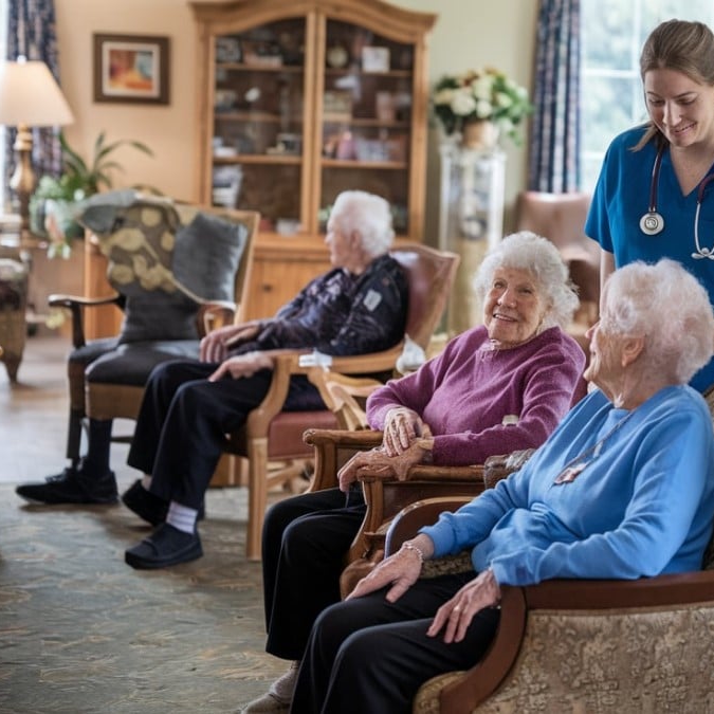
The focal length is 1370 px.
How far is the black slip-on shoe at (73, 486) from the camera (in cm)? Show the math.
Edge pixels: (16, 487), (117, 487)
Actual span across the view ≈ 34.6 cm
Span in pixels = 117 - 16 = 101 px
Depth = focal length · actual span / span in pixels = 1370 · 34.6 / 101 = 469.3 cm
